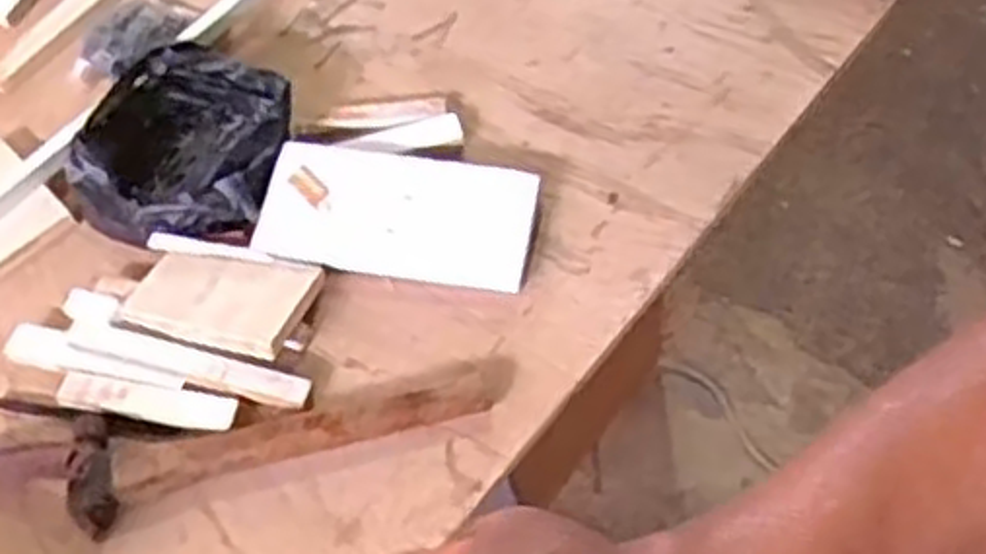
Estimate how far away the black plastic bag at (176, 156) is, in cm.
97.9
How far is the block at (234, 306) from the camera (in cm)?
90.2
